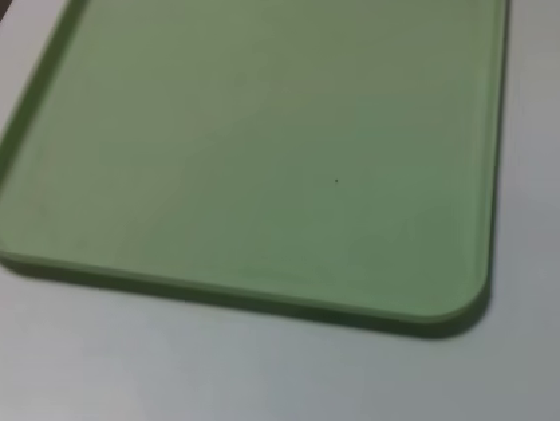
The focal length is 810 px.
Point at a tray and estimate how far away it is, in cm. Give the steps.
Pixel: (264, 144)
Edges: (6, 132), (496, 167)
Span in pixels = sqrt((496 - 6)^2 + (167 - 132)^2) = 491 px
Physical span: about 27.0 cm
Depth = focal length * physical span / span in pixels = 810 * 27.0 / 491 = 44.5 cm
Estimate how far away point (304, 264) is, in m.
0.417
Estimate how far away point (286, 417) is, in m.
0.374
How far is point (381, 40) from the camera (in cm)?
51.0
